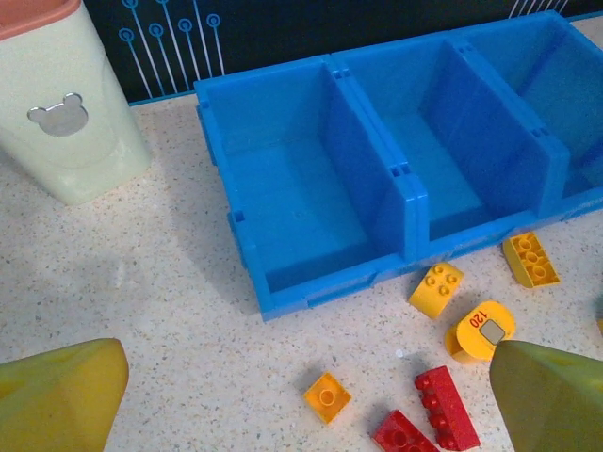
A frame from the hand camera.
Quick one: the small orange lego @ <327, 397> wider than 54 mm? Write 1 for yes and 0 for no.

0

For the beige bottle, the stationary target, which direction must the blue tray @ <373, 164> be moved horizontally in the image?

left

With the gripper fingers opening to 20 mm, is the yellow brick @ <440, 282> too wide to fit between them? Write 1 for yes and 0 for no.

1

